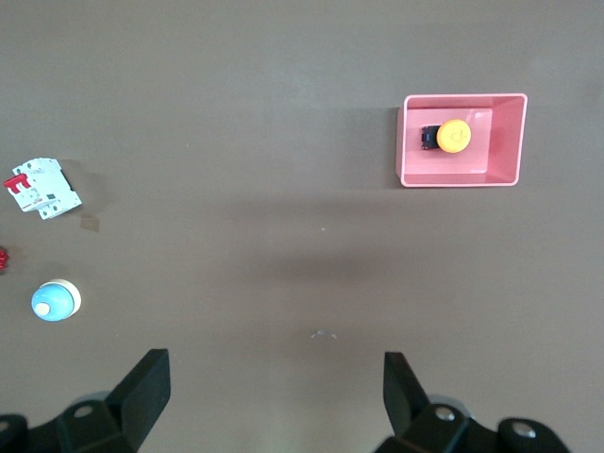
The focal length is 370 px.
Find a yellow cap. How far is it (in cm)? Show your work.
Location: (454, 134)
Edges: (437, 135), (470, 135)
Size in the image = 470 - 437 = 33 px
True size ~ 3.9 cm
Depth = focal length * true size / size in the image = 370 * 3.9 / 33 = 43.7 cm
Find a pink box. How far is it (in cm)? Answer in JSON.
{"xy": [489, 162], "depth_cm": 50.7}
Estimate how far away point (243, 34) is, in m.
0.484
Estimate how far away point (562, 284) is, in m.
0.548
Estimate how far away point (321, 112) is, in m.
0.504
